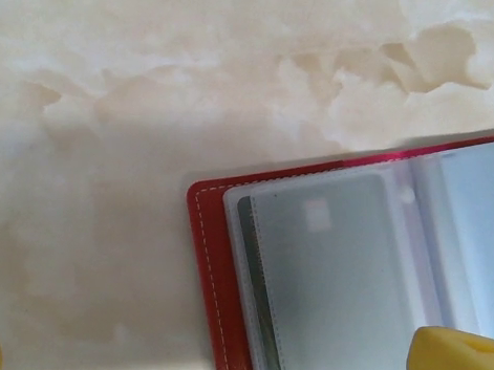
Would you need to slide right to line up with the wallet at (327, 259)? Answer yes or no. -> Yes.
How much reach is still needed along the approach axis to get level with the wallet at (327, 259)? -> 1.8 in.
